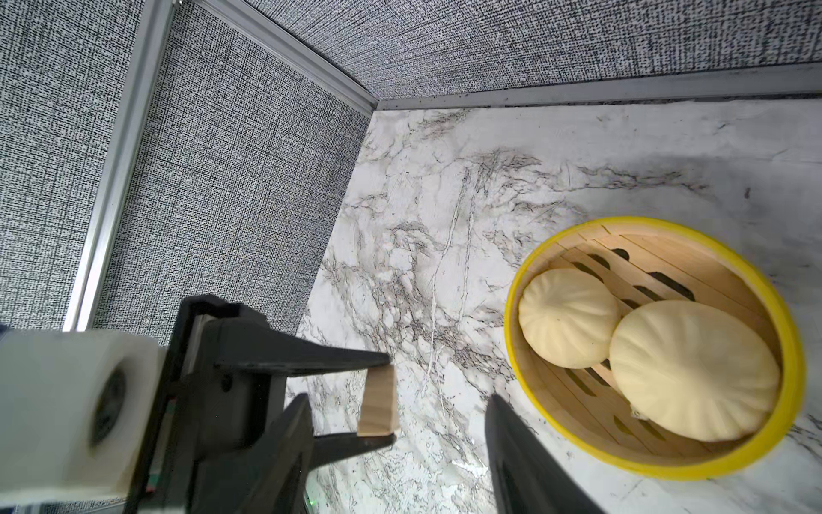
- How far forward along the tool axis does the round yellow steamer basket at pixel (x=658, y=467) sit relative to the gripper's fingertips? (Unit: m) A rough figure will do. Leave out the unit.
= 0.04
- Which way is the round yellow steamer basket at pixel (x=658, y=467) from the gripper, left or right?
= right
- Up or down relative to the camera picture to get the arm pointing at the round yellow steamer basket at pixel (x=658, y=467)?
= down
